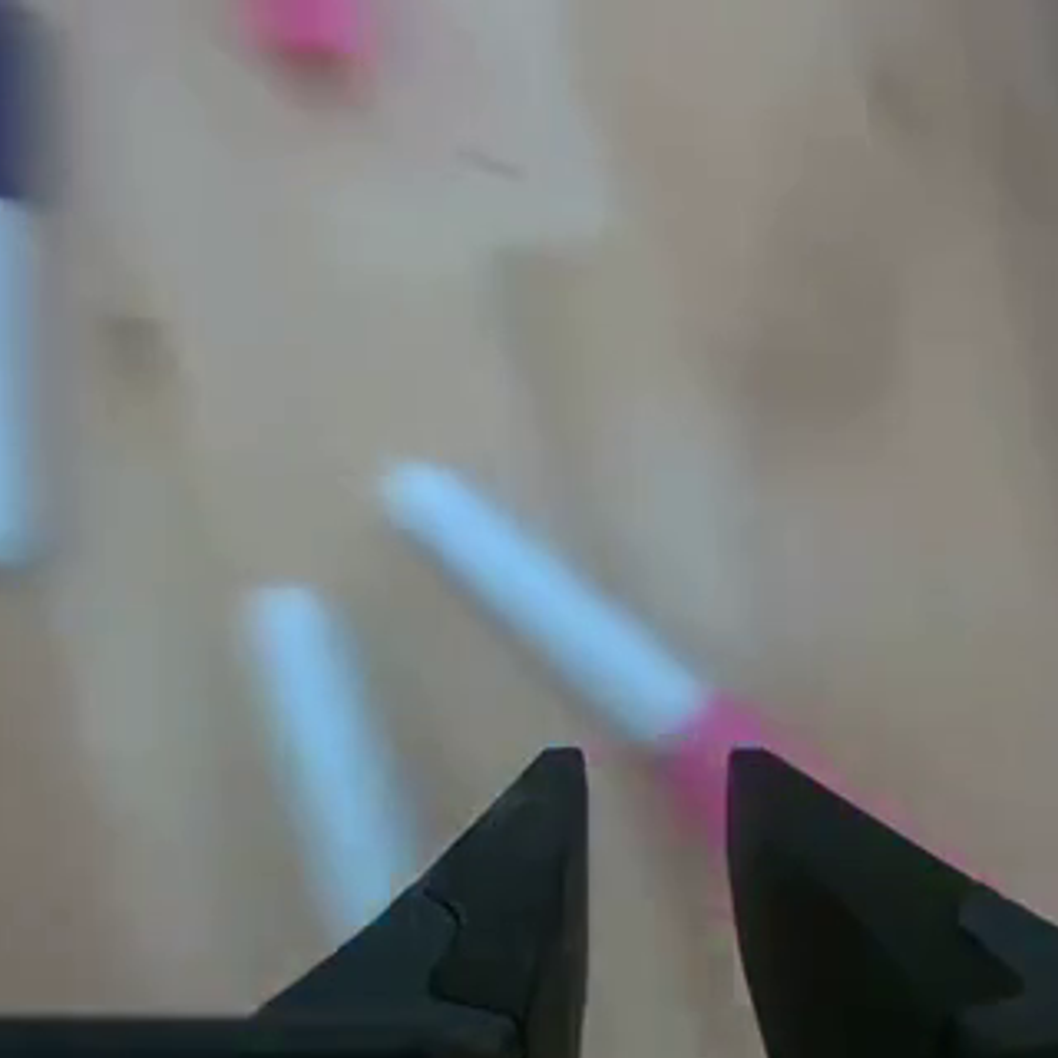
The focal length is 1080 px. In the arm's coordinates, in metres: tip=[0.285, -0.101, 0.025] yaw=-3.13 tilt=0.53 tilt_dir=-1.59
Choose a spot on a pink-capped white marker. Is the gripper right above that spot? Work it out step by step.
Pink-capped white marker: pixel (567, 629)
Spot straight below the gripper: (624, 783)
Offset right in the image ≈ -0.009 m
Offset up in the image ≈ 0.020 m
Image right, in the arm's axes = (cos(yaw), sin(yaw)) = (cos(-3.13), sin(-3.13)) = (-1.000, -0.012)
Image up, in the arm's axes = (-sin(yaw), cos(yaw)) = (0.012, -1.000)
Move = offset right × image right + offset up × image up = -0.009 × (-1.000, -0.012) + 0.020 × (0.012, -1.000) = (0.009, -0.020) m
Target = tip + move = (0.285, -0.101) + (0.009, -0.020) = (0.294, -0.121) m
Length of the move = √(0.009² + (-0.020)²) = 0.022 m
Lined up (within 0.02 m)? 0.022 ≥ 0.02, so no
